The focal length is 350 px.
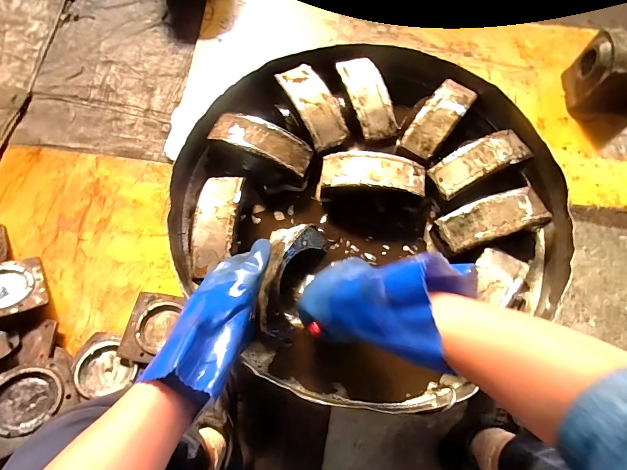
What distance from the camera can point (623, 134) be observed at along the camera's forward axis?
42.05 inches

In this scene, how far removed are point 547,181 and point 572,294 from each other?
46.9 cm

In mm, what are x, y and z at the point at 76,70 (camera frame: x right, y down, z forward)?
(-825, -574, 1227)

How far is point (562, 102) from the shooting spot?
43.72 inches

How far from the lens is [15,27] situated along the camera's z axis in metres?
1.339

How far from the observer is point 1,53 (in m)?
1.304

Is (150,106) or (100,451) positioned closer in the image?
(100,451)

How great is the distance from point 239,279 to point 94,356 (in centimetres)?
60.2

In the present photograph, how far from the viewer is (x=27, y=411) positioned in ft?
2.283

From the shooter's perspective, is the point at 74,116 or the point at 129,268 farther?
the point at 74,116

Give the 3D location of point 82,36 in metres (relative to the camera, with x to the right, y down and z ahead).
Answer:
(-0.842, -0.725, 1.285)

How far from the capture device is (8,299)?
856 mm

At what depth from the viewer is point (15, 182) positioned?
1083mm

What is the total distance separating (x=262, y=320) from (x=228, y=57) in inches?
41.85

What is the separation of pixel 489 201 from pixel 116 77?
1.237 metres

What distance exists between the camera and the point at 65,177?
1.061 meters

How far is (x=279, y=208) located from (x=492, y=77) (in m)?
0.986

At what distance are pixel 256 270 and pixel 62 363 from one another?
0.647 metres

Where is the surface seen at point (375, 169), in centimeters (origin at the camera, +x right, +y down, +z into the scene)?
(9.6, -10.0, 54.1)

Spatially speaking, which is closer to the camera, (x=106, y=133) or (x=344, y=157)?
(x=344, y=157)

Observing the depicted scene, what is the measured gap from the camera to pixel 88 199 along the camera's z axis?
1.019 meters

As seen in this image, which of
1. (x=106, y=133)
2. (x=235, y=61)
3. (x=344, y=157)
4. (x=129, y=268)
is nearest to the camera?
(x=344, y=157)

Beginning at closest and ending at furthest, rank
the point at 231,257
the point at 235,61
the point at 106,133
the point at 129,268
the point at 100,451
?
the point at 100,451, the point at 231,257, the point at 129,268, the point at 106,133, the point at 235,61
